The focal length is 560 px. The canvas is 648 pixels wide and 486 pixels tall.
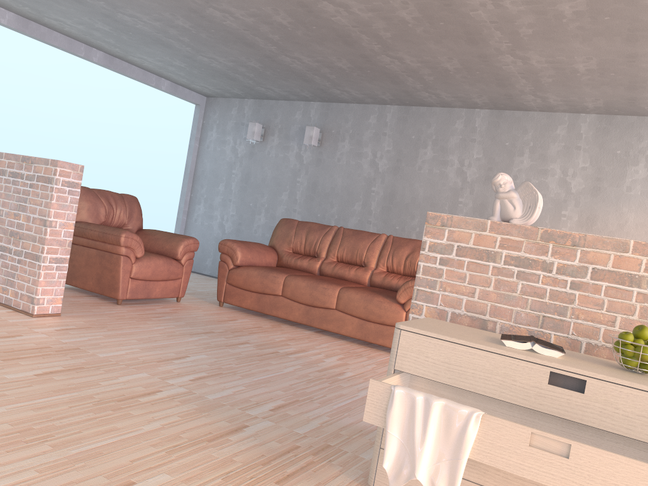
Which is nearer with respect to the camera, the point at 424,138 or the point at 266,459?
the point at 266,459

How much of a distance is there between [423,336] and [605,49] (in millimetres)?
3029

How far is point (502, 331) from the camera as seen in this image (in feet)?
7.46

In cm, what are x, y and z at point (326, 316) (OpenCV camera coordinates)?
(2, 63, 483)

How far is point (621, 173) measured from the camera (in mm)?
5361

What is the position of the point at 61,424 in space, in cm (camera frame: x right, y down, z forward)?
(-100, 69, 214)

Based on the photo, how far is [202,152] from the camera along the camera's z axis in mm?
7913

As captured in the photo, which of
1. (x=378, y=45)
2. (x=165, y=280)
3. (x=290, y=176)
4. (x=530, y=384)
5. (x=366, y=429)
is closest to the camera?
(x=530, y=384)

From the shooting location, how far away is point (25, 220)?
3833mm

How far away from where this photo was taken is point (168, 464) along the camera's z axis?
6.42 feet

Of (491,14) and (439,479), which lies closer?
(439,479)

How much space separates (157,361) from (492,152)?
166 inches

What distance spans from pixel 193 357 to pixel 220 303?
2002 millimetres

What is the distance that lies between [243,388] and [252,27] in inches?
123

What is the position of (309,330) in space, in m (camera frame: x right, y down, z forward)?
(-0.13, 0.78, 5.00)

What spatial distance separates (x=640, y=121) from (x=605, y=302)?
399 cm

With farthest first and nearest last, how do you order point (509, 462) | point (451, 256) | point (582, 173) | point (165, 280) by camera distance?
point (582, 173)
point (165, 280)
point (451, 256)
point (509, 462)

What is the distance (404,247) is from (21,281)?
126 inches

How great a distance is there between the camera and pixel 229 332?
4311mm

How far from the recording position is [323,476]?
208 cm

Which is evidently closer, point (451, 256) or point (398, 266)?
point (451, 256)

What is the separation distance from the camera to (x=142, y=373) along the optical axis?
293cm

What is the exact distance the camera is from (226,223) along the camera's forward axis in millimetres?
7628
